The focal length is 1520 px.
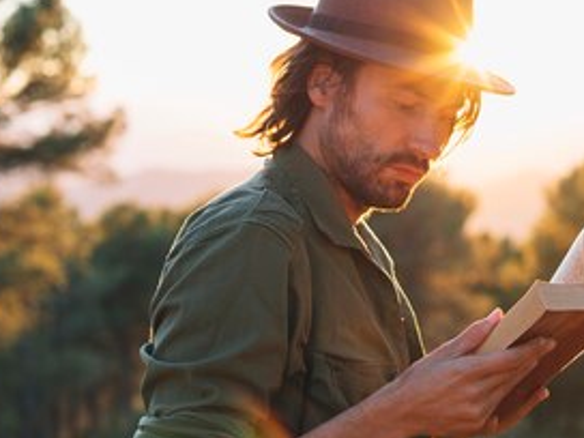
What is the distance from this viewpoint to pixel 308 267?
6.94ft

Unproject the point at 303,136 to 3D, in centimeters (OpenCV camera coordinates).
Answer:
(2, -13, 237)

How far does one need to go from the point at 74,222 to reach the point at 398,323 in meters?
41.0

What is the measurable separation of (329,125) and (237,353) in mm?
505

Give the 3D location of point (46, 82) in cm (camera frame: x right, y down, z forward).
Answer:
(-435, -241, 2720)

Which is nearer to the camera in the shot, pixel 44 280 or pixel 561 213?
pixel 44 280

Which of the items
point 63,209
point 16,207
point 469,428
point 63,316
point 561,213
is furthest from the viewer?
point 561,213

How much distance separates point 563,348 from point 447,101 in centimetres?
43

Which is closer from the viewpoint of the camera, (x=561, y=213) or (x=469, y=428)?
(x=469, y=428)

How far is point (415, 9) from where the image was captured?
2.37 meters

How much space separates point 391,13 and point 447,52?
0.10 m

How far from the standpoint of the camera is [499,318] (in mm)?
2153

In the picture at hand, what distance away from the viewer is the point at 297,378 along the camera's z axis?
2130 millimetres

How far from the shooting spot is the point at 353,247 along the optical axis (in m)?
2.23

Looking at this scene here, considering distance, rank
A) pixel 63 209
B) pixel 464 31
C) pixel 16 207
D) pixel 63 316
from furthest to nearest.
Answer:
pixel 63 316
pixel 63 209
pixel 16 207
pixel 464 31

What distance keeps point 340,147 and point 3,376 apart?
1594 inches

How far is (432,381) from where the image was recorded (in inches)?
78.3

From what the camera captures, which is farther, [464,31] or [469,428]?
[464,31]

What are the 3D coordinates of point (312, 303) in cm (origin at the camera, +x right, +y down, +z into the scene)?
(3, 12, 214)

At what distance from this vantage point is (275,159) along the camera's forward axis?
232cm

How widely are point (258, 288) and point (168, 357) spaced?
0.15 metres

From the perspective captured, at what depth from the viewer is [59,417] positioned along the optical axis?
50.3 metres

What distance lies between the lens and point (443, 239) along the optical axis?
42.9 m
